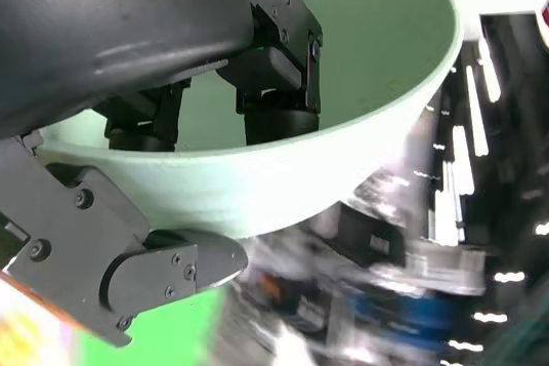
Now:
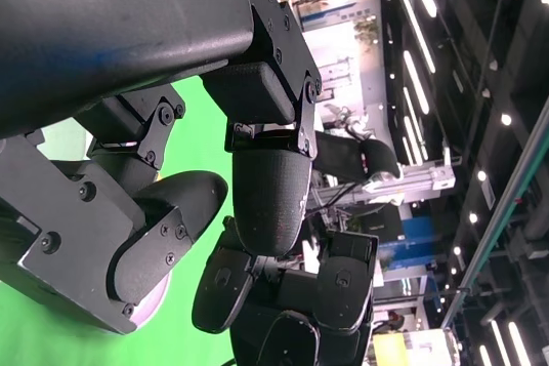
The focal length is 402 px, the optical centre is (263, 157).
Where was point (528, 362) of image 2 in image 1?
out of view
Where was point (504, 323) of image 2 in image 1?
out of view
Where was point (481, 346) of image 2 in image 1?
out of view
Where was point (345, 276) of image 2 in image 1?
out of view
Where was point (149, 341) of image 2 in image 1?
out of view
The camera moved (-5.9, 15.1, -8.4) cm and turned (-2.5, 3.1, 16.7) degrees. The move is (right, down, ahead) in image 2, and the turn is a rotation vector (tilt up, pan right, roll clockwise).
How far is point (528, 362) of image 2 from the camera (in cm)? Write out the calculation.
Same point in image 1: out of view, so can't triangulate
Depth by eye ~ 440.5 cm
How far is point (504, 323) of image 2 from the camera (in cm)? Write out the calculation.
Same point in image 1: out of view, so can't triangulate
Depth by eye ~ 493.0 cm
